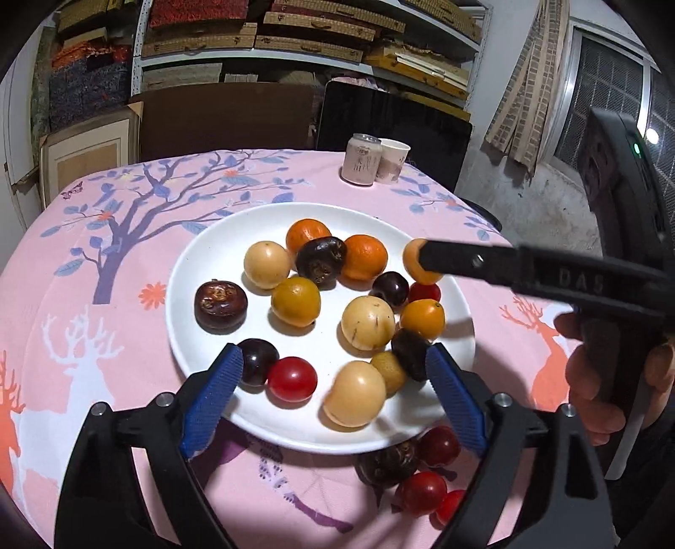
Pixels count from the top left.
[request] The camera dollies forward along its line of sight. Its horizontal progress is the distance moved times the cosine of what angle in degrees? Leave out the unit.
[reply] 41
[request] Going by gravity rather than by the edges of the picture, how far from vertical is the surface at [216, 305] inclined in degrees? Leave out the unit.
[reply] 76
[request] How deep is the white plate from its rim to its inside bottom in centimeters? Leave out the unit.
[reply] 3.1
